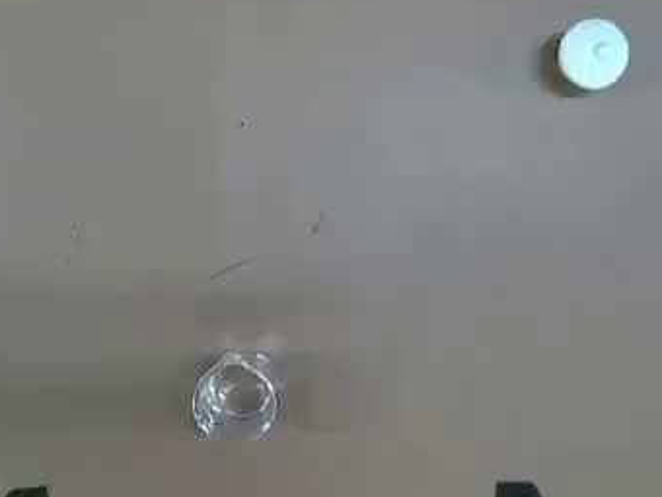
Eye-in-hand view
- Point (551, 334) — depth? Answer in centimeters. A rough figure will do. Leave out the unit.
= 60
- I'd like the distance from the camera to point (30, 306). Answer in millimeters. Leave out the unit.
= 603
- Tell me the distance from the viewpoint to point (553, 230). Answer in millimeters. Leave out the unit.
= 600
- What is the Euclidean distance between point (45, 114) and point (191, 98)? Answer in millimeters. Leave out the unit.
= 118
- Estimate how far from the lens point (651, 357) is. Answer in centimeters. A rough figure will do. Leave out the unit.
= 61
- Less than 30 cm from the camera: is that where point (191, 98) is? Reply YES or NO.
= NO
